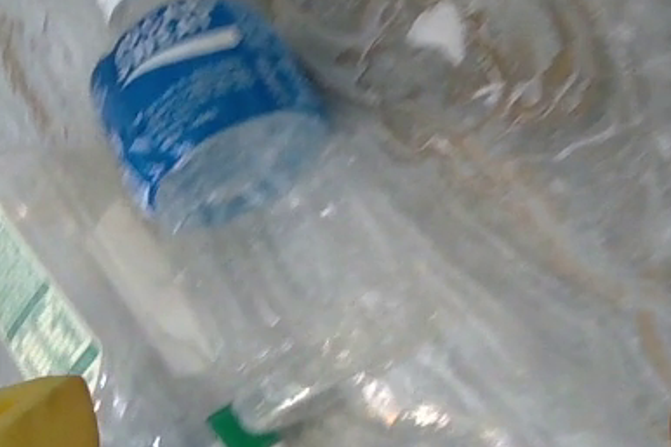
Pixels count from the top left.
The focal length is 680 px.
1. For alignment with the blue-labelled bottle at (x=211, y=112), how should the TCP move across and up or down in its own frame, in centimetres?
left 4.7, up 0.1
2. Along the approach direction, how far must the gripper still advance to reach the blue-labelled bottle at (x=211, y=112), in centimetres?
10.5
